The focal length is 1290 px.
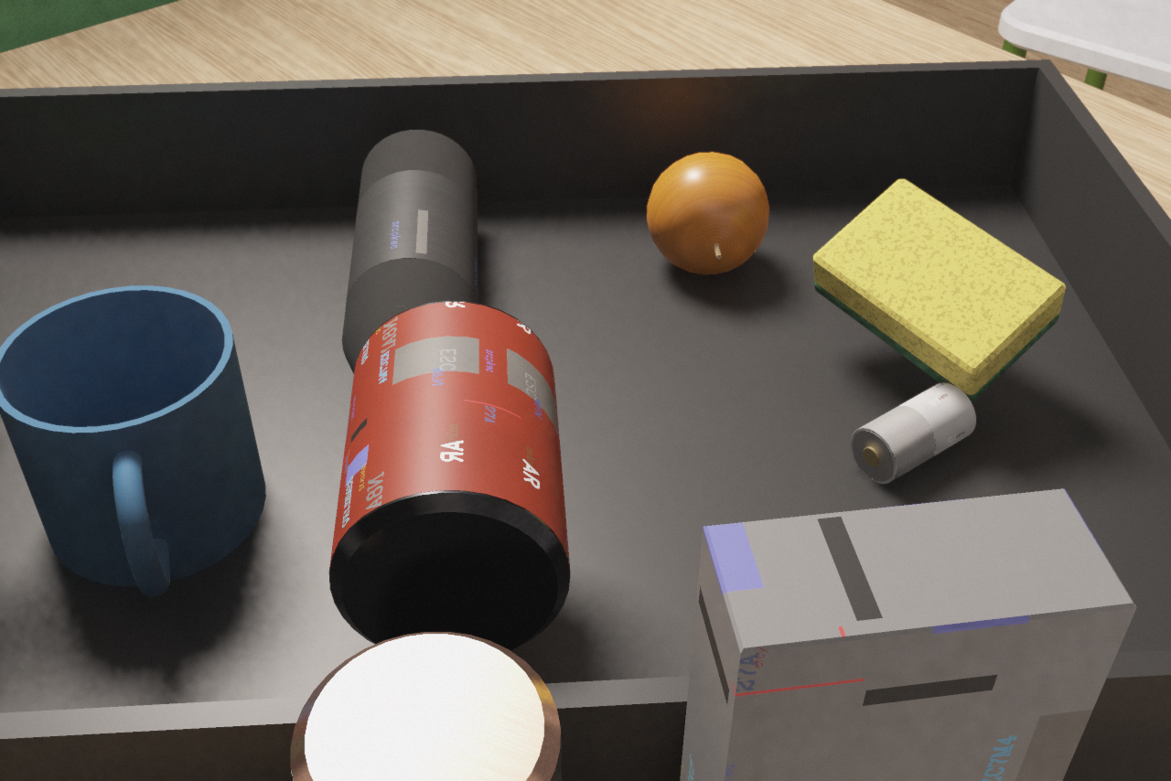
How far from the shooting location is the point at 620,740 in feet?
1.274

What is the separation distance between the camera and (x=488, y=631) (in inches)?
16.06

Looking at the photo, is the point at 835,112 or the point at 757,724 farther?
the point at 835,112

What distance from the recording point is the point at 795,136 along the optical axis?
70.5cm

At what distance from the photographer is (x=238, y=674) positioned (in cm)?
47.3

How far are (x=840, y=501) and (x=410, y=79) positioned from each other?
1.041ft

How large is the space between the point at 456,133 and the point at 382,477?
34.2 centimetres

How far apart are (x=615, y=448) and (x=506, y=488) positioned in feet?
0.604

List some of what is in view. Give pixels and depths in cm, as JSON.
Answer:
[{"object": "battery", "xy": [913, 433], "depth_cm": 53.9}, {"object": "sponge", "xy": [938, 288], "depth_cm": 56.2}]

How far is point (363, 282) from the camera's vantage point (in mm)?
569

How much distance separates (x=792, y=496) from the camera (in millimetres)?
544

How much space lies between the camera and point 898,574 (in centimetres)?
29.7

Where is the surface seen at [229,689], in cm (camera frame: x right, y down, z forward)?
(-12.9, 10.8, 46.8)

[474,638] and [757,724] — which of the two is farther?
[474,638]

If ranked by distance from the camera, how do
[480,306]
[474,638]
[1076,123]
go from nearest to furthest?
[474,638], [480,306], [1076,123]

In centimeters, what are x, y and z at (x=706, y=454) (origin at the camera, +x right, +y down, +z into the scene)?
(5.3, 2.8, 56.3)

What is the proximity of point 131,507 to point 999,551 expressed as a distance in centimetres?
28.9

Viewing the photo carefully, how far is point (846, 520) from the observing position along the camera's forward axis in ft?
1.018
